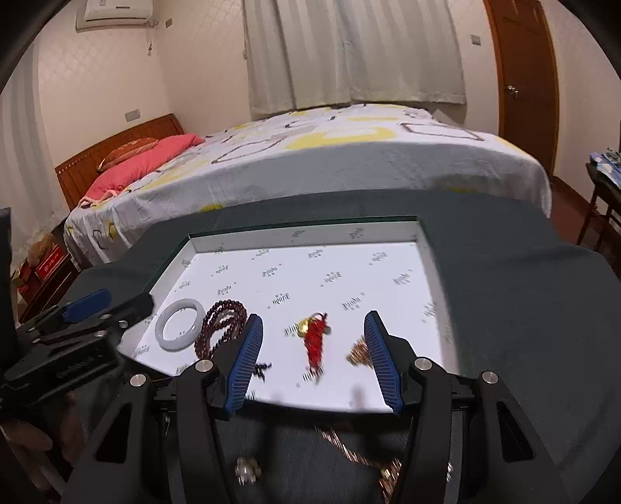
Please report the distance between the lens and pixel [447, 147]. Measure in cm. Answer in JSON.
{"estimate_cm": 37.9}

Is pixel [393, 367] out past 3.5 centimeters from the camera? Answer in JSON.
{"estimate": true}

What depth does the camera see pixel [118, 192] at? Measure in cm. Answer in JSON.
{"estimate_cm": 83.3}

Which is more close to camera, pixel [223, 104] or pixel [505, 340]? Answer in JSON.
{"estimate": "pixel [505, 340]"}

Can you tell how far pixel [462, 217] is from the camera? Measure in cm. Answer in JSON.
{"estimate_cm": 31.4}

